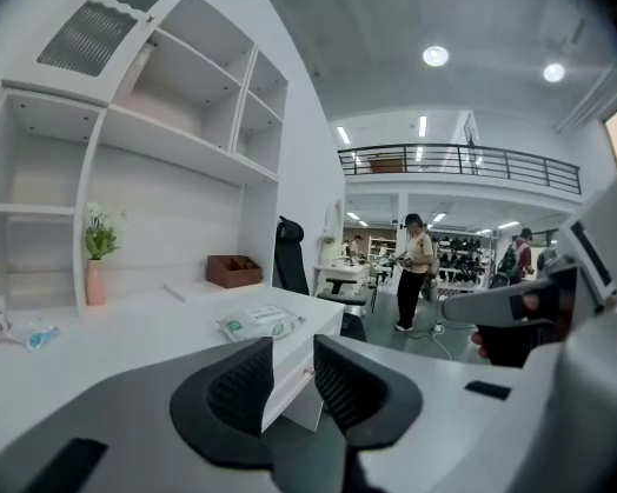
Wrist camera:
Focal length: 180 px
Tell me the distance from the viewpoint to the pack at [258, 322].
0.34 m
